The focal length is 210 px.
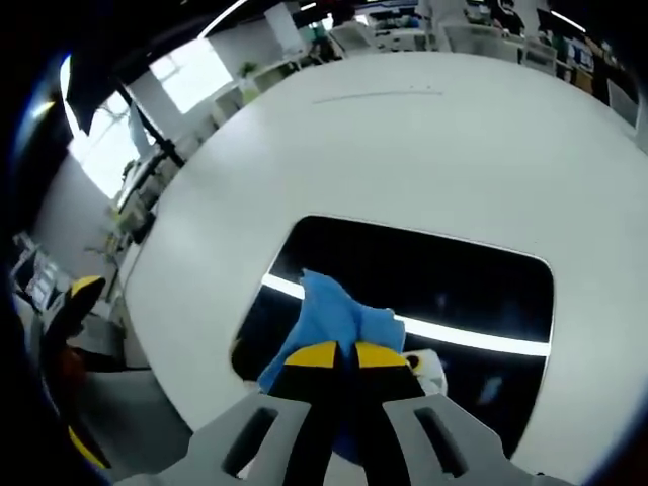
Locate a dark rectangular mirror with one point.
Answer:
(447, 294)

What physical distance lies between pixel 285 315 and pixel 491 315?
5.82 inches

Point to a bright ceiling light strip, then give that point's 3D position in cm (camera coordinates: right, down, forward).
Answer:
(456, 332), at (7.5, 5.2, 11.0)

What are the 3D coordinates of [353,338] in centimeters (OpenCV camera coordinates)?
(1.0, 4.8, 10.6)

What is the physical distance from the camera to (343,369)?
0.096 meters

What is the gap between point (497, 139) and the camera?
0.182 meters

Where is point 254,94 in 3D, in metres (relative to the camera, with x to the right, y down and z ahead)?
(-1.373, -2.622, 2.771)

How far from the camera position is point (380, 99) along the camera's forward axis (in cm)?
31.2

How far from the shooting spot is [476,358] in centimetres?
9.6

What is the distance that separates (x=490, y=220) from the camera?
5.59 inches

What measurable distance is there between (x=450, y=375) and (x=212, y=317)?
213 mm

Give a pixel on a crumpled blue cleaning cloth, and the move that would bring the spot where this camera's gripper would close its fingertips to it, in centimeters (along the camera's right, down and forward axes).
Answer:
[338, 315], offset (-0.9, -1.8, -1.4)

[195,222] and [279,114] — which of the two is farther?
[279,114]

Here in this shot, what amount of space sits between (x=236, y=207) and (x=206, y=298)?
12.9cm

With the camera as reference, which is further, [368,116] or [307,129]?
[307,129]

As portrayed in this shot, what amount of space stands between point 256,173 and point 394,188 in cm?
21.1

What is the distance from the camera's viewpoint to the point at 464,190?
0.164 metres

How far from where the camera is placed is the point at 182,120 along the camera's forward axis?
2.953 m

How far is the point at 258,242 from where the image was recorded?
0.214 m

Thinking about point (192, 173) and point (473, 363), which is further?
point (192, 173)
